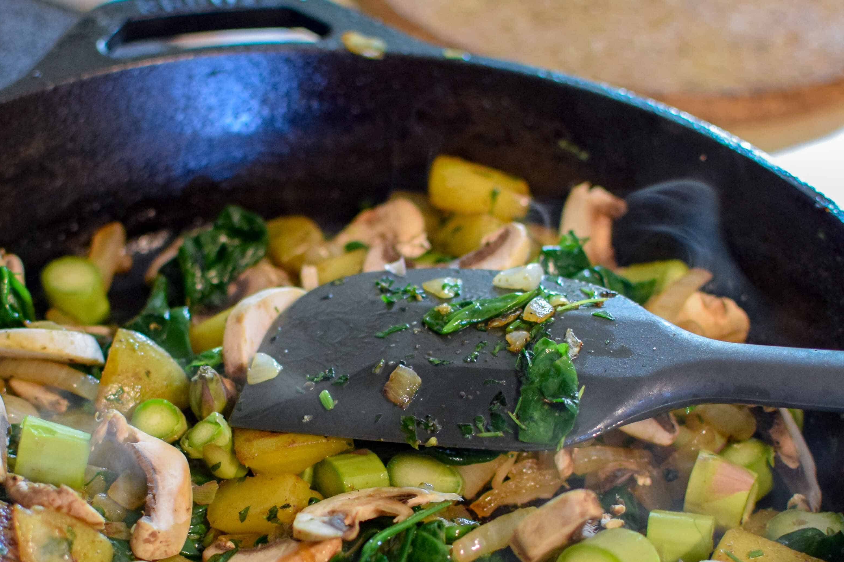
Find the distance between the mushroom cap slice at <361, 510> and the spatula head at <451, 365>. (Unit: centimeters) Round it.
4 cm.
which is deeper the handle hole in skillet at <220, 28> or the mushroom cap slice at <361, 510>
The handle hole in skillet.
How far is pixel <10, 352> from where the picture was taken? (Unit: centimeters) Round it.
46 cm.
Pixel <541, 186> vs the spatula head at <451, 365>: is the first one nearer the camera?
No.
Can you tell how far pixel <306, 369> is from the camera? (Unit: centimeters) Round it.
44 cm.
